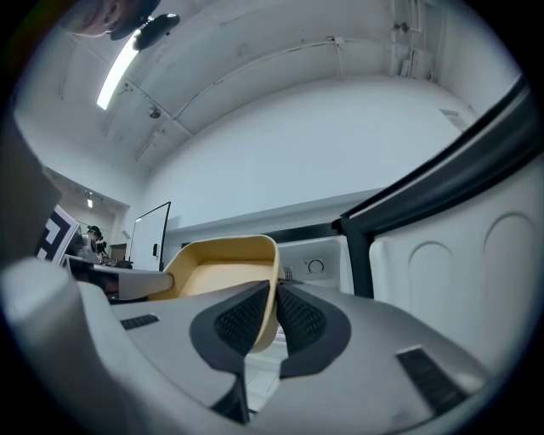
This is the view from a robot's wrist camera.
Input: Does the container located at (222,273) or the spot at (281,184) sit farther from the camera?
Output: the spot at (281,184)
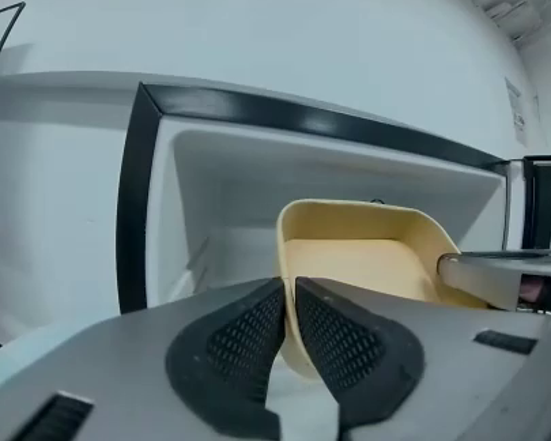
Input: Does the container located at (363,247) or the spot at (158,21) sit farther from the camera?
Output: the spot at (158,21)
